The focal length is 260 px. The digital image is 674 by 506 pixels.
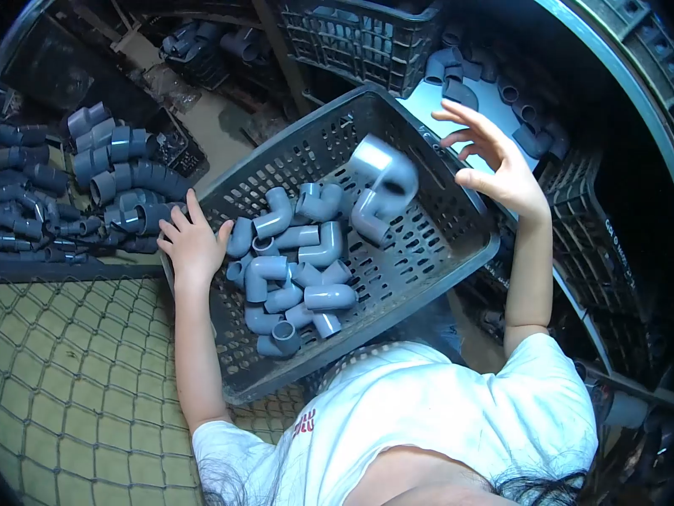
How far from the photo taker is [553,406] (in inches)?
5.26

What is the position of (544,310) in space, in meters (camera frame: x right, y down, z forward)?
(0.296, 0.080, 0.276)

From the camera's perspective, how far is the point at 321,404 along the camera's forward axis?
0.946ft

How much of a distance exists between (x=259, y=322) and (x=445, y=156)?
1.377 ft

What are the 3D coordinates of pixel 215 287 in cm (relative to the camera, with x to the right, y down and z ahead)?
(-23.8, 6.7, 46.6)

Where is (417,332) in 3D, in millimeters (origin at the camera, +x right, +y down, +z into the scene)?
(152, 149, 460)

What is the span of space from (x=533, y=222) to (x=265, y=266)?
40.2cm

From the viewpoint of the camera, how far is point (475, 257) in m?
0.283

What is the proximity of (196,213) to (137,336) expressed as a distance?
0.366 m

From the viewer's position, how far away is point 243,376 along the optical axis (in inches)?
14.78

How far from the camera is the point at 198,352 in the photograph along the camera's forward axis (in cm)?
29.1

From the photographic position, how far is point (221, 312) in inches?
17.24

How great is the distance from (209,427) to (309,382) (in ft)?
0.871

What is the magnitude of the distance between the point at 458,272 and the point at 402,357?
183mm

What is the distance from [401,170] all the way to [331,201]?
22.2cm

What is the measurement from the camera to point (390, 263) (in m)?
0.477

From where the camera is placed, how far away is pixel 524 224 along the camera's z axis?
0.244 metres

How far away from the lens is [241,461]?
0.671ft
